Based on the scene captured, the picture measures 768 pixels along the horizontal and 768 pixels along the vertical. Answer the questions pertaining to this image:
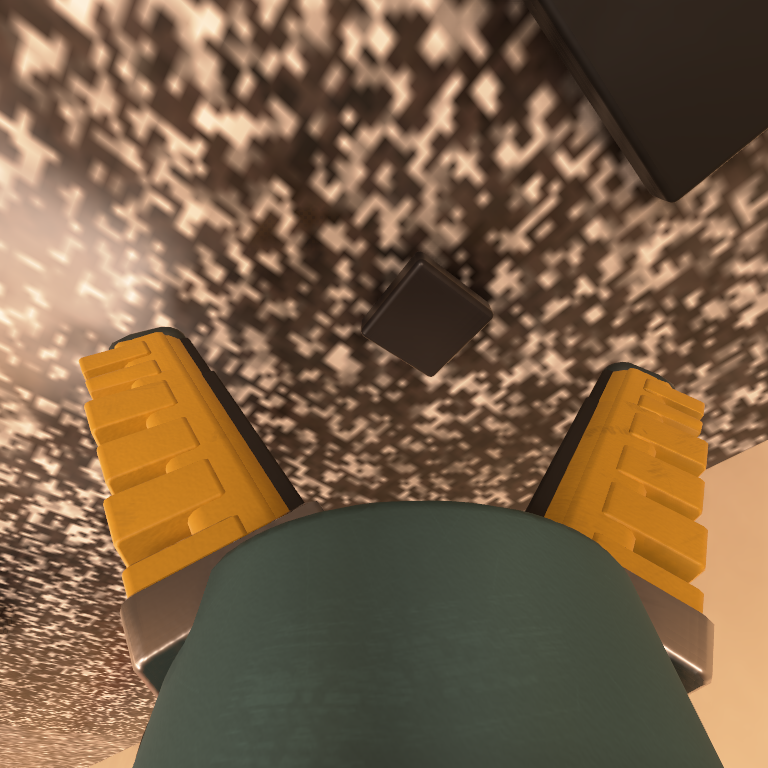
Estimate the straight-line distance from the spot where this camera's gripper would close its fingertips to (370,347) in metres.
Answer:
0.032

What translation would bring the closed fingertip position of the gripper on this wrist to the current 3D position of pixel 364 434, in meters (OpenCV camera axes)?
(-0.012, 0.021, 0.054)

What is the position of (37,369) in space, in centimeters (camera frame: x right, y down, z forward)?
(-13.1, -0.5, 15.0)

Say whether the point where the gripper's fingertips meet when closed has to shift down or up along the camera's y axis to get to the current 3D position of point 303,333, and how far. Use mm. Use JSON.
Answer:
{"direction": "up", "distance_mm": 19}

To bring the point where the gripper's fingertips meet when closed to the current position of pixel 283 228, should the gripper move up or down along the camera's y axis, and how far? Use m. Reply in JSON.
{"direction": "up", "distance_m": 0.048}

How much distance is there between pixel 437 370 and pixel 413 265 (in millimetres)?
39

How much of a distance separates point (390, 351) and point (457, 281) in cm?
3.1

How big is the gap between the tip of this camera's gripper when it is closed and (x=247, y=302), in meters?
0.060

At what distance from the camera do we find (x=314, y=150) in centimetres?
10.6

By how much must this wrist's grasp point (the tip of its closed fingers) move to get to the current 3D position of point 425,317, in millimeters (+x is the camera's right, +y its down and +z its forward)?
(9, -22, 8)

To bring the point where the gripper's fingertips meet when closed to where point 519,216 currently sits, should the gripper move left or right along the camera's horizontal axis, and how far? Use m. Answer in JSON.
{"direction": "right", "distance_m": 0.036}

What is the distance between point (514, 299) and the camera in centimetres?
13.4

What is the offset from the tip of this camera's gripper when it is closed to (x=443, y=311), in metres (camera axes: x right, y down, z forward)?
(0.015, -0.024, 0.007)

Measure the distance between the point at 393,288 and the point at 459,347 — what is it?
30 mm

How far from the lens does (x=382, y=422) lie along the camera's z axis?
168 mm

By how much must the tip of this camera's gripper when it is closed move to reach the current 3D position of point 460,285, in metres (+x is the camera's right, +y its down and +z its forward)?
(0.020, -0.032, 0.005)

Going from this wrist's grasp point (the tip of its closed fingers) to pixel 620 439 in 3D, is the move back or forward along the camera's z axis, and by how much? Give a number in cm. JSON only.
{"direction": "back", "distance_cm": 3.4}

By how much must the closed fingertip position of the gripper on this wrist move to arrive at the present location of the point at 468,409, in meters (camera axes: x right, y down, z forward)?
(0.031, 0.009, 0.046)

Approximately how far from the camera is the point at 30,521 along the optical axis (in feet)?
0.688

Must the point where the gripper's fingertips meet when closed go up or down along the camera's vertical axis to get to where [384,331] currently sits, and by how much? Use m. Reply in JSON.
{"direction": "up", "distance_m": 0.018}
